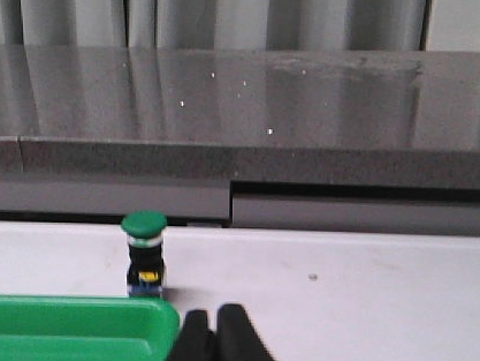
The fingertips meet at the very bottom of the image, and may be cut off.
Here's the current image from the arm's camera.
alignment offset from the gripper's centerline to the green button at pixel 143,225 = 60 millimetres to the left / 113 millimetres down
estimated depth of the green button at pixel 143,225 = 460 millimetres
